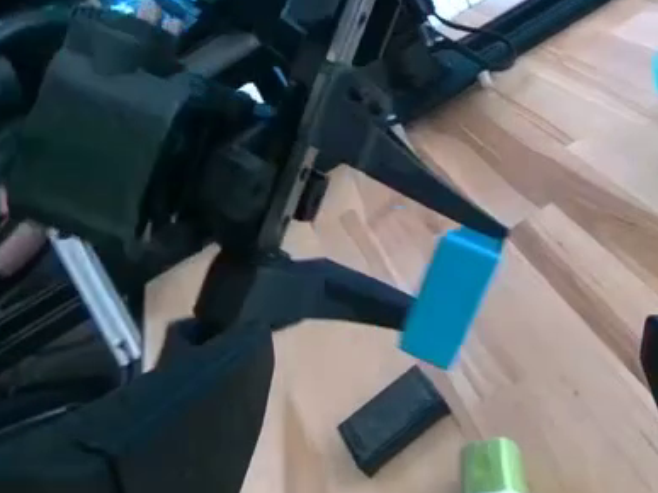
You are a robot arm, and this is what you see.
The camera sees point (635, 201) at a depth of 35.6 cm.
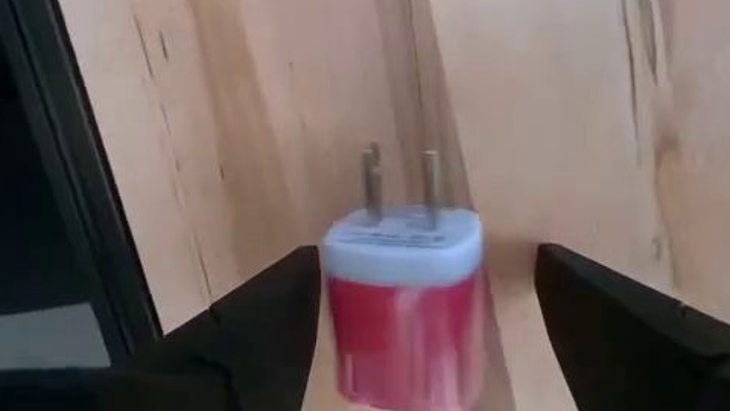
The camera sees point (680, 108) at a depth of 9.5 cm.
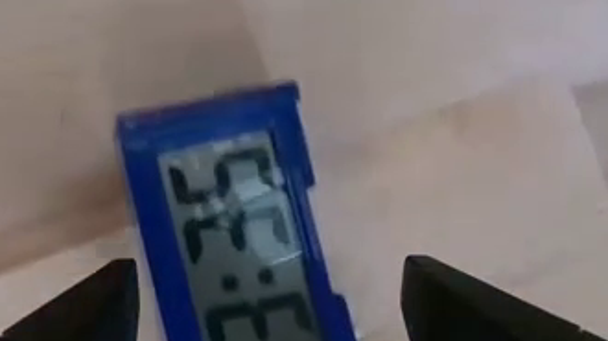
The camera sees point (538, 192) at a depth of 14.5 cm.
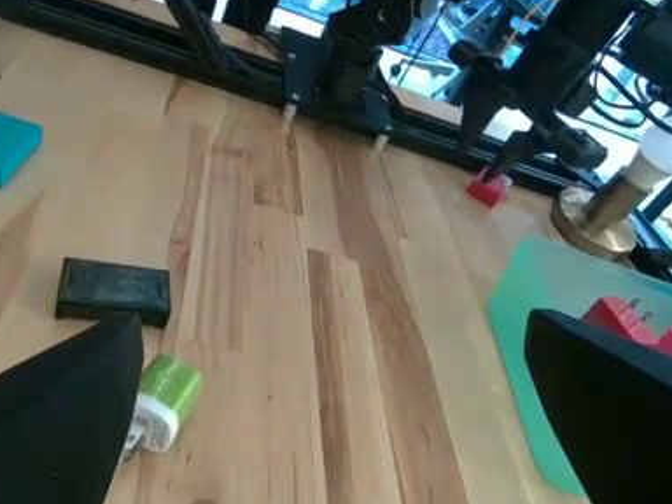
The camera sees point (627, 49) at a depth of 49.0 cm.
